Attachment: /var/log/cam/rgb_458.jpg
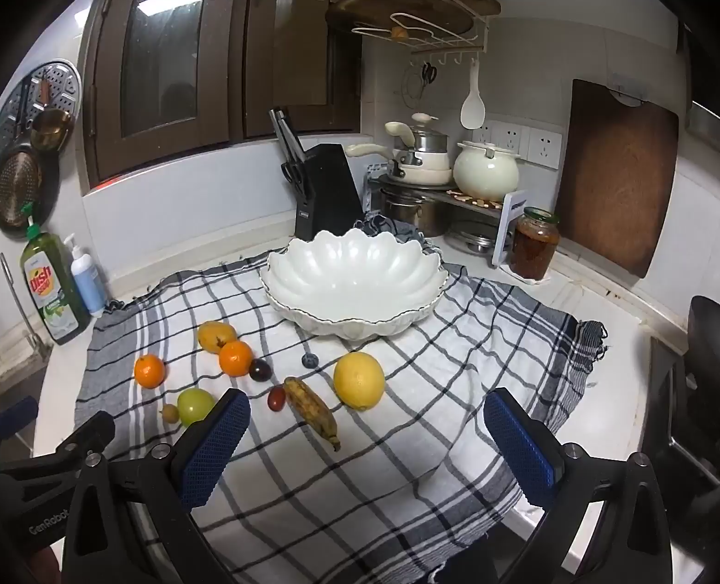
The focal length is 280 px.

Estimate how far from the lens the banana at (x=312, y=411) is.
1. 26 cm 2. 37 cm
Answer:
1
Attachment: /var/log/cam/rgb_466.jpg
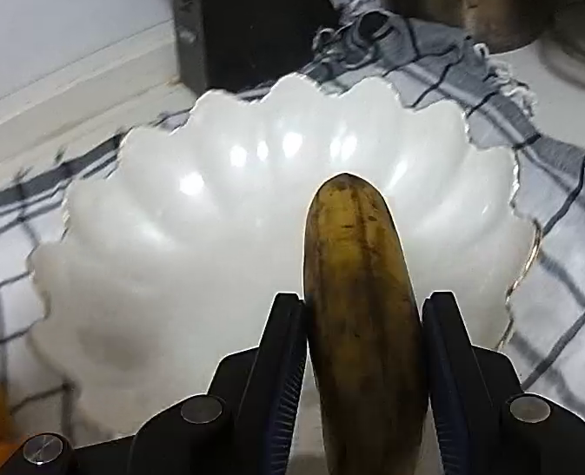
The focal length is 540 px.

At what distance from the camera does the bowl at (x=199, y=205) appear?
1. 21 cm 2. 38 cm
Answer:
2
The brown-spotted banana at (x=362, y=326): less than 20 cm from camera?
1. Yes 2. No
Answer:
1
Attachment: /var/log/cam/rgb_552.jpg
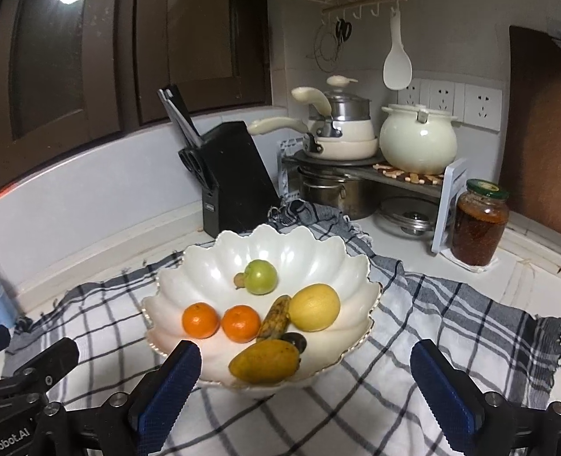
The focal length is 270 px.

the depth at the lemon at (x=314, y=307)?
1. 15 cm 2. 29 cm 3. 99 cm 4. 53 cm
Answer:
2
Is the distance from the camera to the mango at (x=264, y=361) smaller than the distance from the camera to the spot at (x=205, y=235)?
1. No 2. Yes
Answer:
2
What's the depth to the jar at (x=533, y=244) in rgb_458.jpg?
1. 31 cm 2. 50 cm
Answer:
2
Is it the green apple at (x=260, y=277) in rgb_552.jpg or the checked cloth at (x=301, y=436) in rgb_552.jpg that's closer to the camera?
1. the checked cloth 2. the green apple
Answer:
1
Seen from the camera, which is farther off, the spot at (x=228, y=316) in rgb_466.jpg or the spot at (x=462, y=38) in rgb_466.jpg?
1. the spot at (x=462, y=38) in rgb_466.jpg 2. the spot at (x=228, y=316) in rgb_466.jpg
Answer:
1
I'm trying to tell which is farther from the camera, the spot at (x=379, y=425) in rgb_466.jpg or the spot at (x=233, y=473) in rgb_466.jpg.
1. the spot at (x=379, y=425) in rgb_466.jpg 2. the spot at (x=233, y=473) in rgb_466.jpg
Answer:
1
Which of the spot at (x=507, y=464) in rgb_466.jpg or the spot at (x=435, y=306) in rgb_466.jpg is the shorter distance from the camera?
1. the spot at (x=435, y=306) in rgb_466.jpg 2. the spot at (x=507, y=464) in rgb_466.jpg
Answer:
2
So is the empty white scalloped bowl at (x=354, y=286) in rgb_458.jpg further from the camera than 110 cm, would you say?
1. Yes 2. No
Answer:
2
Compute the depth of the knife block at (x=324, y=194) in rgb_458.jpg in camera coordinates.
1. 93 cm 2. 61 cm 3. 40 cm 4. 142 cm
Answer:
2
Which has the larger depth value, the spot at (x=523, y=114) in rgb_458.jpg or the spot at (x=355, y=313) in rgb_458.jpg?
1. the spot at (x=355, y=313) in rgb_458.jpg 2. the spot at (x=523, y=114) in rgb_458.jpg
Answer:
2
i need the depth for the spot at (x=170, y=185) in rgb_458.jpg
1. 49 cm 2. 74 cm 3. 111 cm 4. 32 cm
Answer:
1
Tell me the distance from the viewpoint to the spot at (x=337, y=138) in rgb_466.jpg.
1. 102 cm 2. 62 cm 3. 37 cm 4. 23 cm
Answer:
3
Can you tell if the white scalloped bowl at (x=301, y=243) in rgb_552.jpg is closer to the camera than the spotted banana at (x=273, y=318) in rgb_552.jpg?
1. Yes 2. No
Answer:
2
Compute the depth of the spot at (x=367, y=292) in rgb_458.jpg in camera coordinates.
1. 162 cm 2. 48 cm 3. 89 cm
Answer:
2
